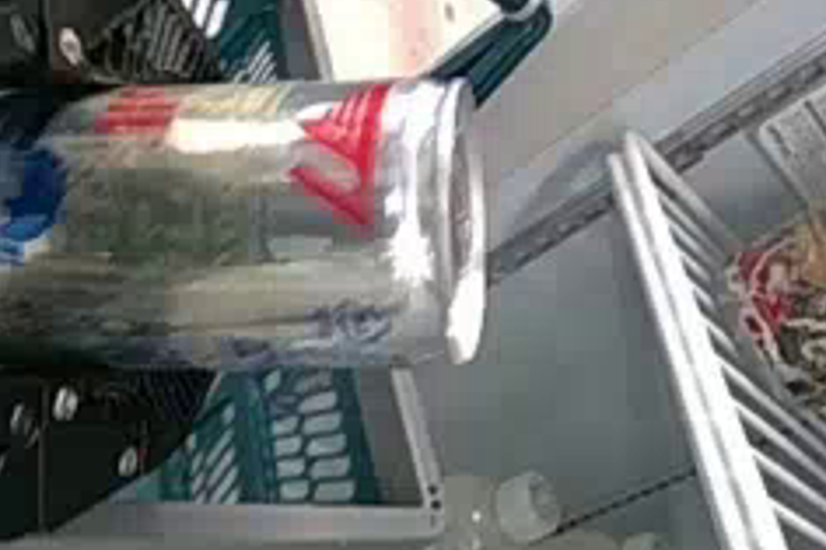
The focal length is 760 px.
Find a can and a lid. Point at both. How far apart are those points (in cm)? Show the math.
Can: pixel (225, 225), depth ≈ 12.8 cm
Lid: pixel (526, 509), depth ≈ 36.3 cm
Offset in the image plane ≈ 15.3 cm
Depth offset = 36.3 − 12.8 = 23.5 cm
Straight-line distance = √(offset in the image plane² + depth offset²) = √(15.3² + 23.5²) = 28.0 cm
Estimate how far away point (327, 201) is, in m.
0.13
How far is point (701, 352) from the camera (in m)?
0.23
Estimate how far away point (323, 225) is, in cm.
12.6
